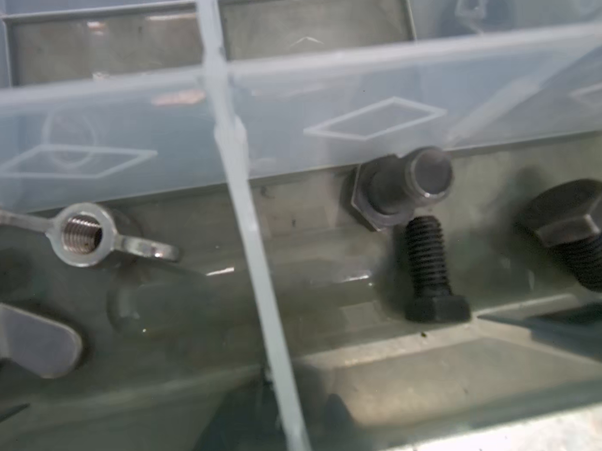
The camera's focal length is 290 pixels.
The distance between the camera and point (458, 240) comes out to 11.0 centimeters.
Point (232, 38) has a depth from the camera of 11.0 centimeters.
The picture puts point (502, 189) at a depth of 11.5 centimeters.
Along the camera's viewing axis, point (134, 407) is 8.7 centimeters out.
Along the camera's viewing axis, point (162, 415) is 8.8 centimeters out.
